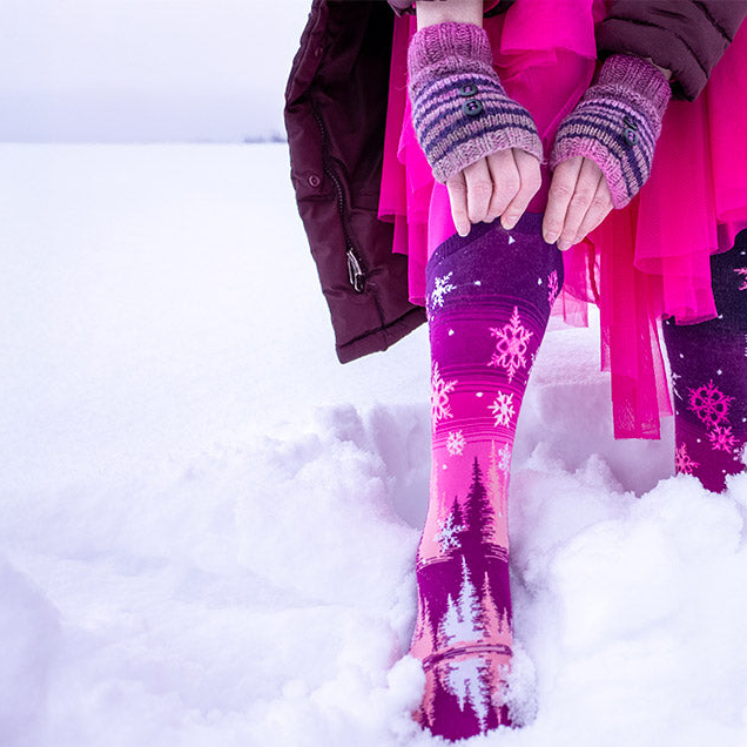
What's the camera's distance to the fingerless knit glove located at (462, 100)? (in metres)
About 1.13 m.
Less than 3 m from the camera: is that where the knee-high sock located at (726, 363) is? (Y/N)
Y.
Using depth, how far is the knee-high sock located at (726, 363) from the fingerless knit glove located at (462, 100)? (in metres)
About 0.47 m.
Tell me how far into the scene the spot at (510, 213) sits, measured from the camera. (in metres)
About 1.14 m.
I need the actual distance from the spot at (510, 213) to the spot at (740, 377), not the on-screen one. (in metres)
About 0.40 m.
